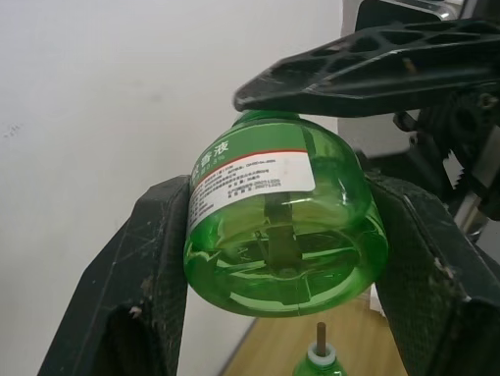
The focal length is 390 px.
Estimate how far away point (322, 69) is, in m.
0.091
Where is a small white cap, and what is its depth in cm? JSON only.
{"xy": [320, 360], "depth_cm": 28.3}
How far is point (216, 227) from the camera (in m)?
0.071
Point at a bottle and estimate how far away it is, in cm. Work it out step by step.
Pixel: (287, 241)
Opposite edges: (189, 208), (381, 221)
Span in the image = sqrt((381 - 189)^2 + (221 - 208)^2) = 192 px
Physical span ≈ 3.8 cm
Depth = focal length * physical span / span in the image = 390 * 3.8 / 192 = 7.7 cm
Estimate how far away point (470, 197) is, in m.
0.123
